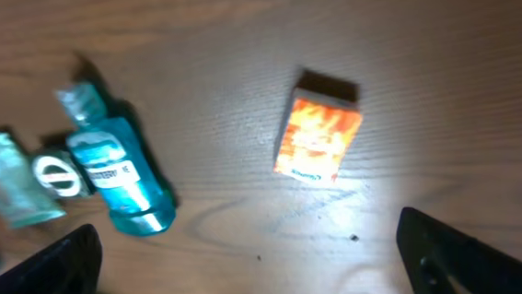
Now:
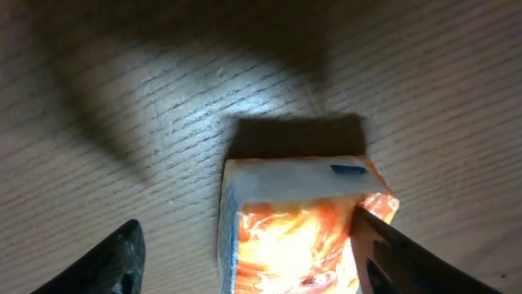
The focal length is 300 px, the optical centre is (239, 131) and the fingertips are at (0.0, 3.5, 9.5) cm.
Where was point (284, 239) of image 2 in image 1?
[308, 115]
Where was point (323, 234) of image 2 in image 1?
[325, 120]
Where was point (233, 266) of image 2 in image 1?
[286, 126]
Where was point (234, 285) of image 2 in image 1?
[284, 137]
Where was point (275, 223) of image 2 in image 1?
[306, 107]
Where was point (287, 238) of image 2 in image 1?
[309, 116]
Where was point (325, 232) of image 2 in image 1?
[326, 120]
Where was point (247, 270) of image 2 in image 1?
[290, 128]
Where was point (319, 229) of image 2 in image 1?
[323, 117]
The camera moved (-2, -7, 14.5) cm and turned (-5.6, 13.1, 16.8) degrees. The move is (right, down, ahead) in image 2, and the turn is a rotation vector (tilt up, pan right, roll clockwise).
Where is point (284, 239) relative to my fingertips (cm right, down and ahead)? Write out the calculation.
In image 1: (308, 115)
Lens distortion: small
Without the rotation = (308, 115) rotated by (5.6, -13.1, -16.8) degrees = (228, 77)
Disparity in y = 77 − 239 = -162 px
Pixels from centre = 77 − 131 = -54 px
Depth = (focal length × move down − pixels from centre × move ahead) ÷ disparity = (300 × (-7) − (-54) × 14.5) ÷ (-162) = (-2100 − (-783)) ÷ (-162) = -1317 ÷ (-162) = 8.1 cm
Right of the camera = (x − centre x) × depth ÷ focal length = (284 − 239) × 8.1 ÷ 300 = 1.2 cm
Down from the camera = (y − centre y) × depth ÷ focal length = (239 − 131) × 8.1 ÷ 300 = 2.9 cm
Offset = (right, down, depth) − fingertips = (1.2, 2.9, 8.1) − (0.0, 3.5, 9.5) = (1.2, -0.6, -1.4) cm
Between the fingers? maybe
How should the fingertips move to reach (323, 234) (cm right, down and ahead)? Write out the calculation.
In image 1: (325, 120)
Lens distortion: small
Without the rotation = (325, 120) rotated by (5.6, -13.1, -16.8) degrees = (245, 78)
Disparity in y = 78 − 234 = -156 px
Pixels from centre = 78 − 131 = -53 px
Depth = (focal length × move down − pixels from centre × move ahead) ÷ disparity = (300 × (-7) − (-53) × 14.5) ÷ (-156) = (-2100 − (-768.5)) ÷ (-156) = -1331.5 ÷ (-156) = 8.5 cm
Right of the camera = (x − centre x) × depth ÷ focal length = (323 − 239) × 8.5 ÷ 300 = 2.4 cm
Down from the camera = (y − centre y) × depth ÷ focal length = (234 − 131) × 8.5 ÷ 300 = 2.9 cm
Offset = (right, down, depth) − fingertips = (2.4, 2.9, 8.5) − (0.0, 3.5, 9.5) = (2.4, -0.6, -1.0) cm
Between the fingers? maybe
